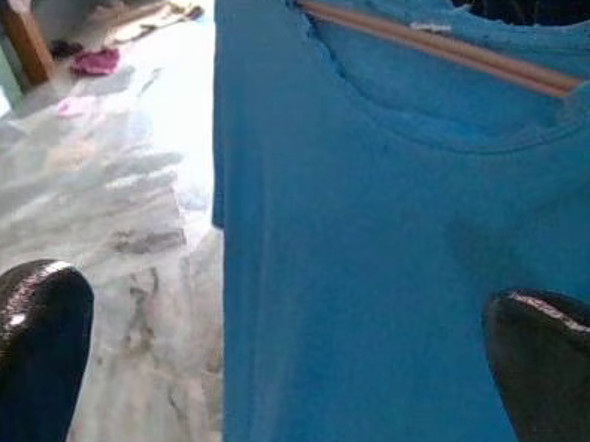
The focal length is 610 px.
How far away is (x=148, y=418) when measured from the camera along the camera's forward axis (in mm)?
947

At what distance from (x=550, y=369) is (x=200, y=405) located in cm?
93.0

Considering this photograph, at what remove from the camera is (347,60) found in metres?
0.28

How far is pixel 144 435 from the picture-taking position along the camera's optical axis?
0.93 meters

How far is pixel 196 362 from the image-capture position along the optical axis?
1.02m

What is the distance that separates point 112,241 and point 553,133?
123.6 cm

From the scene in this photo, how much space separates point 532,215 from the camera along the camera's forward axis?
22.3 cm

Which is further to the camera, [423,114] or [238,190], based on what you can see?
[238,190]

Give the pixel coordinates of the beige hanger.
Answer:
[444,41]

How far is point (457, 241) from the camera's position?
25.0cm

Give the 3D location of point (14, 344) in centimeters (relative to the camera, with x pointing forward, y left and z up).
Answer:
(7.0, 3.4, -1.5)

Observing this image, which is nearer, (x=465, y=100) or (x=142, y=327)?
(x=465, y=100)

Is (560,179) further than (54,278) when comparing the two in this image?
Yes

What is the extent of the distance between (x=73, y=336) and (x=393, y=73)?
8.23 inches

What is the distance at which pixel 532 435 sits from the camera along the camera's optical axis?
0.09m

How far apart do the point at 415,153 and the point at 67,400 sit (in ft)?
0.63

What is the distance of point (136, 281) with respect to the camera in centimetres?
120.9

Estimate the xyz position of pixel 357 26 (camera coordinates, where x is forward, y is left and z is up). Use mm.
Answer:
(269, -27, 84)
